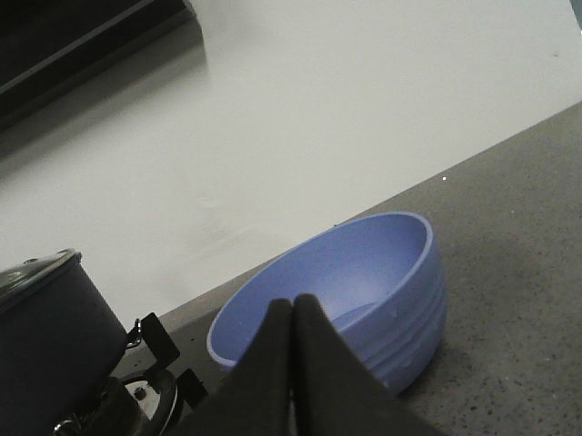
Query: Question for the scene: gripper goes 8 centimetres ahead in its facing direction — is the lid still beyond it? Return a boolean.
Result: True
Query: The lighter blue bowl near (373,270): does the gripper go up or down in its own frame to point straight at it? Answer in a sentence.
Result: In the gripper's frame, the vertical direction toward the lighter blue bowl near (373,270) is down.
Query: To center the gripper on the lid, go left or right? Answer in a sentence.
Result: Relative to the gripper, the lid is on the left.
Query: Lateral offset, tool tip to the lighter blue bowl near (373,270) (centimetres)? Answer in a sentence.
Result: The sideways correction needed to align the end effector with the lighter blue bowl is 6 centimetres right.
